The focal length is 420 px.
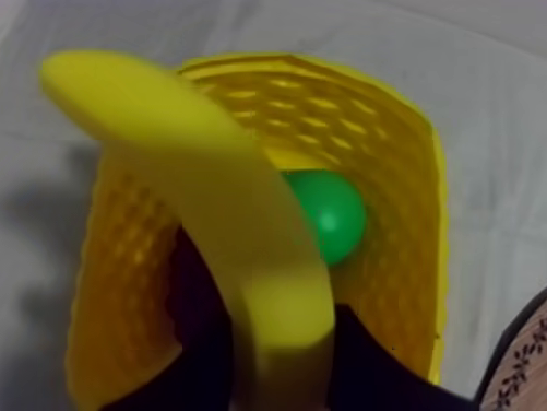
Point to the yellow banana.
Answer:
[220, 209]

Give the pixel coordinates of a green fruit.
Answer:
(334, 213)

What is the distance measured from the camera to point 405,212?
10.37 inches

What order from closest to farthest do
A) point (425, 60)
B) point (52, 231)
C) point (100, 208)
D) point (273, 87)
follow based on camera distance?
point (100, 208), point (273, 87), point (52, 231), point (425, 60)

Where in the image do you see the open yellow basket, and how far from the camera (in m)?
[388,154], 0.279 m

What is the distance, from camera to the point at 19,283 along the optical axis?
1.004 feet

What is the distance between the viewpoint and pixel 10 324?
11.65 inches

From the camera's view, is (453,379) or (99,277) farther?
(453,379)

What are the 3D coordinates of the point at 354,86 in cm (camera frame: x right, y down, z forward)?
(5.2, -7.6, 26.0)

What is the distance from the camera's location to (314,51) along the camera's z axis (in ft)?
1.25

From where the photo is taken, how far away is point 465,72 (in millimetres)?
385

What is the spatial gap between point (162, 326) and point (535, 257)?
320mm

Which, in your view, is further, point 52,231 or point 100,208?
point 52,231

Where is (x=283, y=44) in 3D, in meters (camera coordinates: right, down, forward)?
(0.010, -0.154, 0.383)

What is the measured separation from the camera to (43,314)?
0.30 m

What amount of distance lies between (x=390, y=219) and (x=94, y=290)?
191 millimetres

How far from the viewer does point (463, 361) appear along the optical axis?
0.992ft

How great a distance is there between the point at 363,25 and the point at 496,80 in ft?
0.50

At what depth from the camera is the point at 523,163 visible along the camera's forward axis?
35.5 centimetres

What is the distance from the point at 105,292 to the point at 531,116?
416mm
